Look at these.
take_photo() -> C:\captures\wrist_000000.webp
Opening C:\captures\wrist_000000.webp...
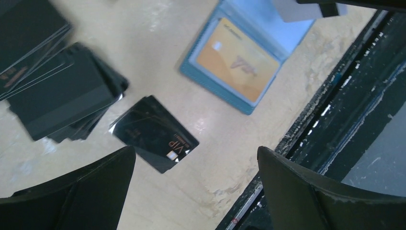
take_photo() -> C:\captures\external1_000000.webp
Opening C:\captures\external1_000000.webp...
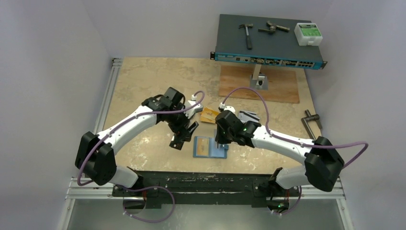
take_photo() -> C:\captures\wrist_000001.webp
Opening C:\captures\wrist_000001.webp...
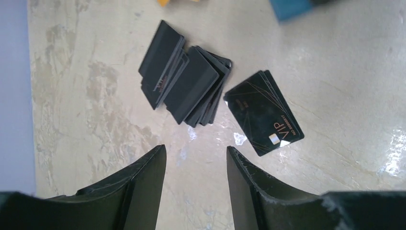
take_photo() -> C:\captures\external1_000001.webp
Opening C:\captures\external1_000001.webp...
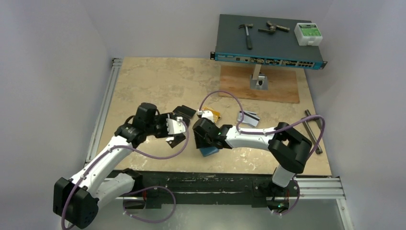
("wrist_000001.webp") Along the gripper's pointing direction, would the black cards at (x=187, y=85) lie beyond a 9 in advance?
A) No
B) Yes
A
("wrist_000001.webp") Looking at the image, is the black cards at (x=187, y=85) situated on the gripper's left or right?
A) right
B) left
B
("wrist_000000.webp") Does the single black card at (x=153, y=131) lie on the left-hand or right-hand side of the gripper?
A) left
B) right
A
